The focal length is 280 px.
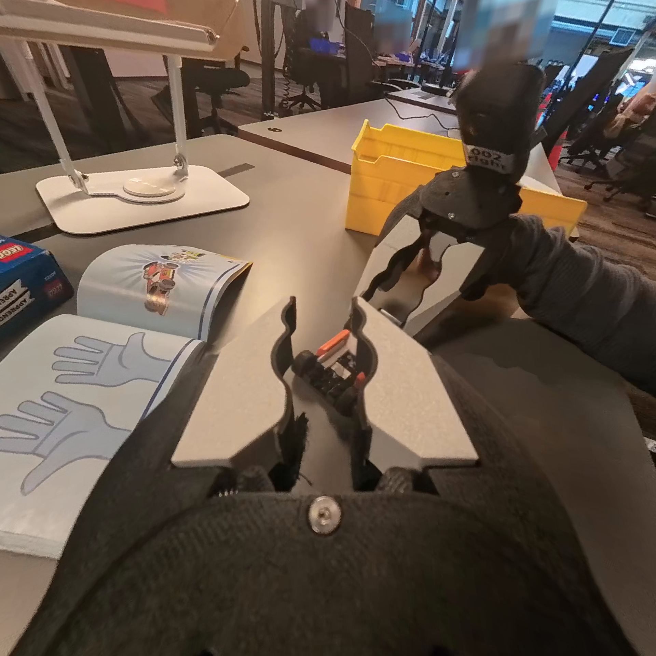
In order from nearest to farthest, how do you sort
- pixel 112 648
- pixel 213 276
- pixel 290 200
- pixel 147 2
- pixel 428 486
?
pixel 112 648, pixel 428 486, pixel 213 276, pixel 147 2, pixel 290 200

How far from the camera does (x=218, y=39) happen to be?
319 mm

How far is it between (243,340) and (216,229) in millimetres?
300

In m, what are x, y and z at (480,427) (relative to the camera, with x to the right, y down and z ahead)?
(0.039, 0.026, 0.071)

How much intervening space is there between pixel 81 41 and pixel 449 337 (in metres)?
0.436

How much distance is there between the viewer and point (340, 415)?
0.657 ft

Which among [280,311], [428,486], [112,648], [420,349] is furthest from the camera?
[280,311]

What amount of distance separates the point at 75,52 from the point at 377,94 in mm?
1909

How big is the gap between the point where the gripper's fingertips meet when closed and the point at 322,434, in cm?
9.5

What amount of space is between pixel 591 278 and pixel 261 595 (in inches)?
13.38

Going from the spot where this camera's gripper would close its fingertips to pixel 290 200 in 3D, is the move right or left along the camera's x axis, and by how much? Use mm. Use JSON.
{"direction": "left", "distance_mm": 60}

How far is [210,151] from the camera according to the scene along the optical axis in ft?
1.765

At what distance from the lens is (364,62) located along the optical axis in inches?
71.88

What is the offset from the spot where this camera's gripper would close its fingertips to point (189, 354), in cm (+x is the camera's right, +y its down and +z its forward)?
(-9.9, 3.4, 4.5)

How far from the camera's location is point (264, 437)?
0.068 m

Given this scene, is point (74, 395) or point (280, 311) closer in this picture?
point (280, 311)

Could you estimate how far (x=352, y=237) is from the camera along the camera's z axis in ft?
1.273

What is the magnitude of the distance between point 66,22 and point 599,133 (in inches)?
232.66

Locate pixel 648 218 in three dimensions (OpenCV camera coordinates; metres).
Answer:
(3.583, -1.227, 3.075)

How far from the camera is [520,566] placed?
0.044 meters

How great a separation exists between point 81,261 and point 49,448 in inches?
7.74

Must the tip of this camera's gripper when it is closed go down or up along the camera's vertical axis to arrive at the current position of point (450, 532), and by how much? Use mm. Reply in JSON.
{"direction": "down", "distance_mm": 51}

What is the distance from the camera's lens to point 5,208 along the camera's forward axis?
1.014 ft

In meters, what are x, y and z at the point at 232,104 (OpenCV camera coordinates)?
(-1.179, -2.750, 3.385)

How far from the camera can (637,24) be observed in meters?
3.948

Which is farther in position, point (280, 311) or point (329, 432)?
point (329, 432)

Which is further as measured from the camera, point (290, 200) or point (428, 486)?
point (290, 200)
